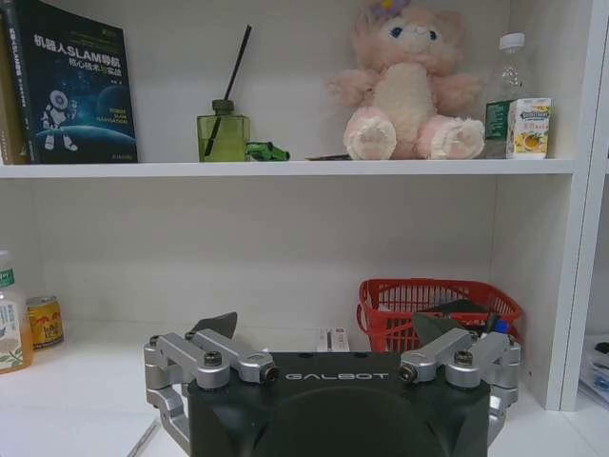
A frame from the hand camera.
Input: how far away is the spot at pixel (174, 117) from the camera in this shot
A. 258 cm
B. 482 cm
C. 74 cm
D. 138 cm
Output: C. 74 cm
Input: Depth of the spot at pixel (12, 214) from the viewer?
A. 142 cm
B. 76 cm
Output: B. 76 cm
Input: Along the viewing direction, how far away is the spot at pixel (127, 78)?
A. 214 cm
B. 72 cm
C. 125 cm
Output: B. 72 cm
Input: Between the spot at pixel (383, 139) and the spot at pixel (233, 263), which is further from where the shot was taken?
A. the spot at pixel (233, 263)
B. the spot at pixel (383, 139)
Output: A. the spot at pixel (233, 263)
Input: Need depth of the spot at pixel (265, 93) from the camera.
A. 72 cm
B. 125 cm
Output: A. 72 cm
